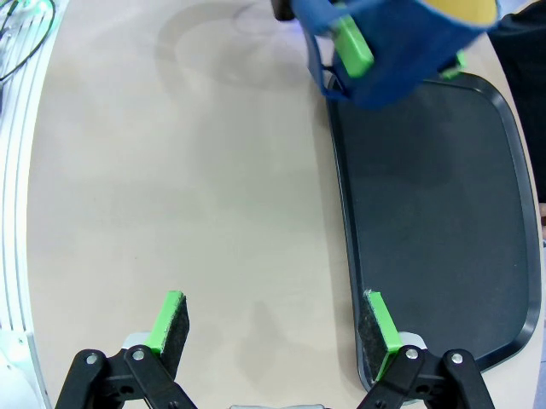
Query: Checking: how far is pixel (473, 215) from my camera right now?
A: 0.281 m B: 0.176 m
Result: A: 0.281 m
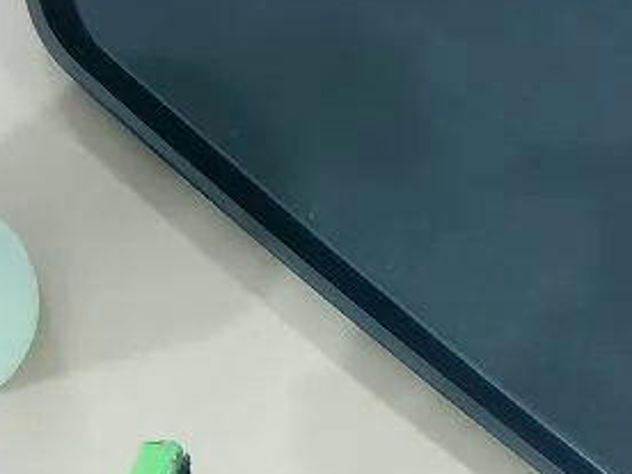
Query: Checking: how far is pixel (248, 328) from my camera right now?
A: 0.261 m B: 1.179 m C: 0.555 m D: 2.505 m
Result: A: 0.261 m
